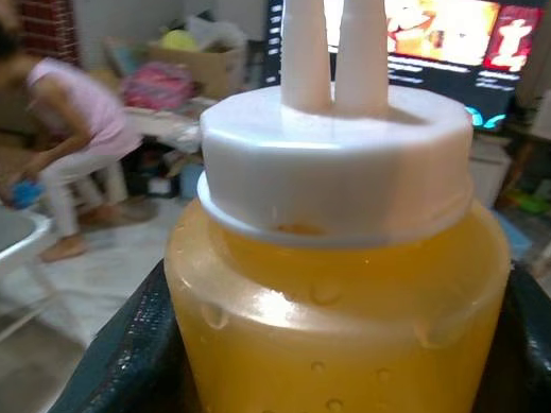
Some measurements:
Prompt: Hey, which is nearer the camera, the spot at pixel 13,223 or the spot at pixel 531,329?
Response: spot at pixel 531,329

Prompt: Depth estimate for the spot at pixel 512,276, please. Measure in mm. No need to be exact. Number only.
Response: 66

Prompt: What's the range from the camera to the spot at pixel 494,316 in mm? No need to be exact. Number only.
Response: 60

Prompt: The spot at pixel 347,199: less than 20 millimetres from camera?
Response: no

Prompt: From the camera, how far is the spot at pixel 175,281 in mm? No need to be exact. Number only.
Response: 61

Prompt: So how far is the spot at pixel 494,316 from the spot at pixel 531,329 in mm? No need to be exact. Number only.
Response: 5

